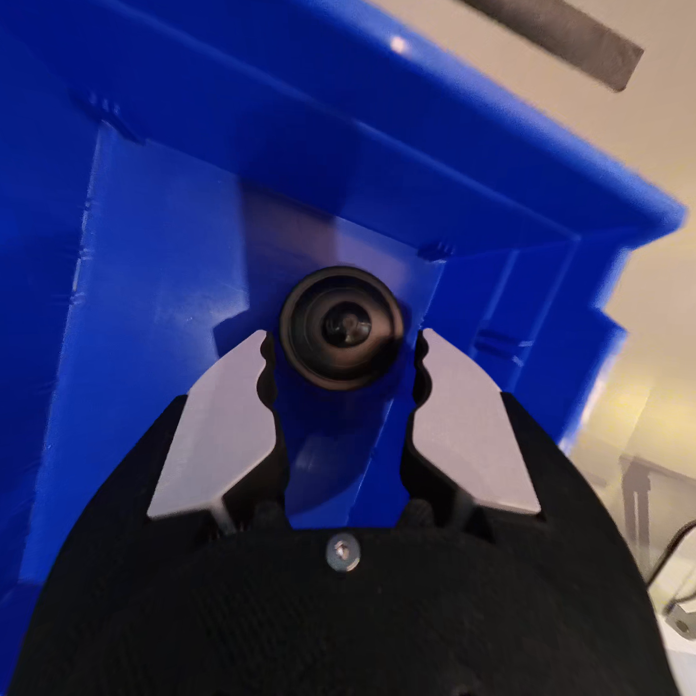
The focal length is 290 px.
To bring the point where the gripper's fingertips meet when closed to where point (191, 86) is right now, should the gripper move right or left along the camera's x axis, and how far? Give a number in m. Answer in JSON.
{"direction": "left", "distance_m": 0.046}

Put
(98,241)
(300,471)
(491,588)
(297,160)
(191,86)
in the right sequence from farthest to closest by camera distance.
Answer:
1. (300,471)
2. (98,241)
3. (297,160)
4. (191,86)
5. (491,588)

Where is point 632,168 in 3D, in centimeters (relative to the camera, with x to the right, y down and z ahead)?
(18.1, -11.4, 18.6)

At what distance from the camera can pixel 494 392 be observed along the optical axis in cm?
9.2

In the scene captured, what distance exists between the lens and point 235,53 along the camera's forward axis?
73 mm

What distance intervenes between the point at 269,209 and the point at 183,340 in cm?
8.5

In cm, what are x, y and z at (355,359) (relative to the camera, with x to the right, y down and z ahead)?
(0.3, 0.5, 13.2)

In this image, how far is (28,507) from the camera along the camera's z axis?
0.160 meters

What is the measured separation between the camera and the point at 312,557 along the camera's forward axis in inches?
1.95

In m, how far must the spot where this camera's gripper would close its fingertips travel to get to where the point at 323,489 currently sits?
0.115

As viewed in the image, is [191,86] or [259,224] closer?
[191,86]

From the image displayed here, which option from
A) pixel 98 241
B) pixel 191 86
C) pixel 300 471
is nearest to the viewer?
pixel 191 86

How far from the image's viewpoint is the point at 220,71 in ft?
0.263

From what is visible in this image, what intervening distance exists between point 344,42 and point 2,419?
0.192 m

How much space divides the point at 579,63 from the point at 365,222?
0.156 metres

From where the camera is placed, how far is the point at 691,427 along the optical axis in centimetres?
29.1

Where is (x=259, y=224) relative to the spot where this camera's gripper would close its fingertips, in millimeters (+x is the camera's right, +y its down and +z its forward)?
(-45, -59, 9)

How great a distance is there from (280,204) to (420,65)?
10.6 cm

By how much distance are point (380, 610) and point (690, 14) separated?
33.1 cm

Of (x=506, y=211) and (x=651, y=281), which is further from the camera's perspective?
(x=651, y=281)

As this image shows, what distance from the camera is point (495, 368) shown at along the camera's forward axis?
122 mm

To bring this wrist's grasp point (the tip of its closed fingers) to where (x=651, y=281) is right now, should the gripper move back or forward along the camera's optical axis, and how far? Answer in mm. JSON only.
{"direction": "forward", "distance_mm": 62}

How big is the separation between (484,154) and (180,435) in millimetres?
112

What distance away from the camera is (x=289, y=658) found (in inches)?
1.55

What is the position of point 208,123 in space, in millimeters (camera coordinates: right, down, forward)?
(-52, -83, 108)

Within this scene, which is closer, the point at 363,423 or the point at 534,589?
the point at 534,589

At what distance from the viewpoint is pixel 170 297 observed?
15.5 cm
